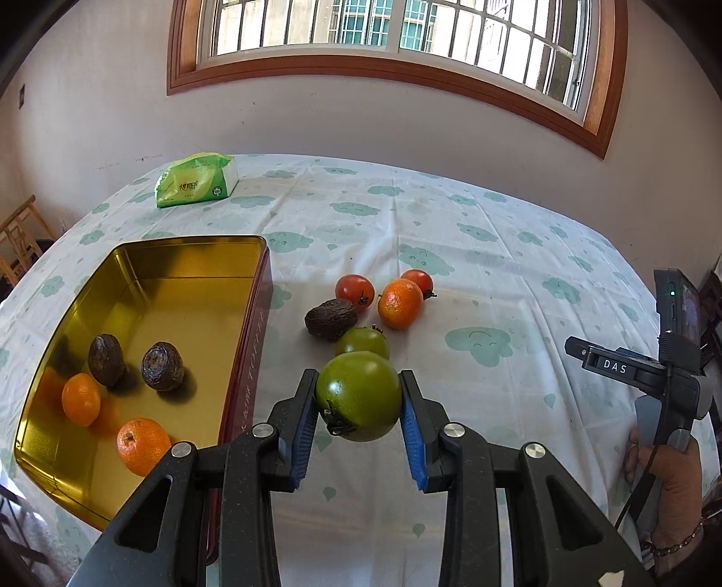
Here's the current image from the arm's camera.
If you stretched a string from the surface at (536, 122) straight to the surface at (225, 245), how long would it be?
Best guess: 90.6cm.
Which one's nearer, the surface at (295, 412) or the surface at (273, 304)?
The surface at (295, 412) is closer.
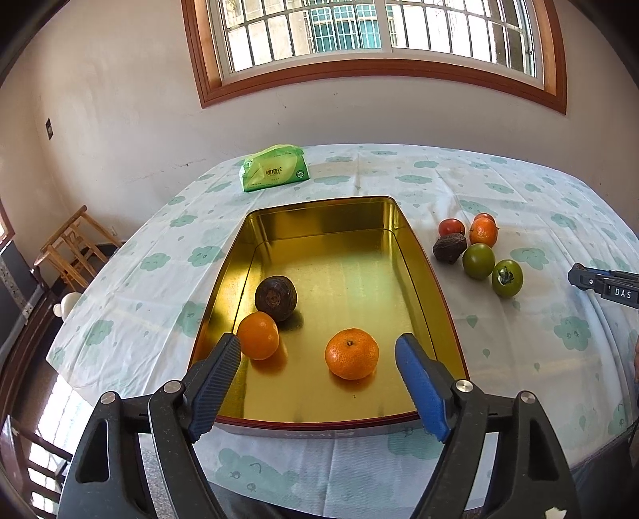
If you stretched a string from the surface at (330, 480) straight to the surface at (420, 152), how long would it be?
Best guess: 67.4cm.
Which one's nearer, the surface at (310, 189) or the surface at (308, 315)?
The surface at (308, 315) is closer.
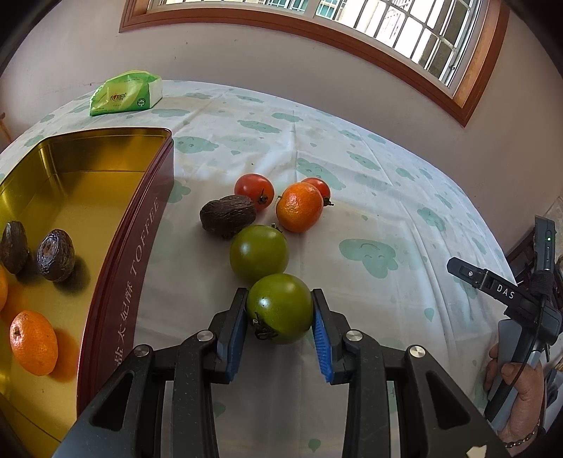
If you stretched a string from the surface at (240, 402) straight to the surface at (214, 237), how long would it be?
Best guess: 11.2cm.
Which one's nearer, the surface at (342, 328) or the surface at (354, 307)?
The surface at (342, 328) is closer.
